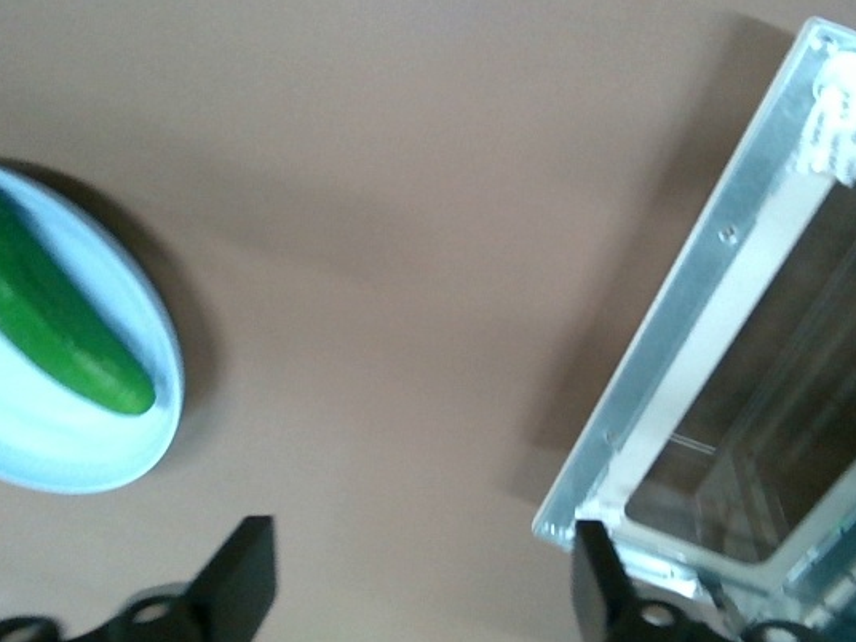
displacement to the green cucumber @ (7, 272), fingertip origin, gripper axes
left by 238 millimeters, up by 55 millimeters, forward by 175 millimeters
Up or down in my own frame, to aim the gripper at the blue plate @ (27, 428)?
down
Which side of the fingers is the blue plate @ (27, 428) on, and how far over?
left by 294 millimeters
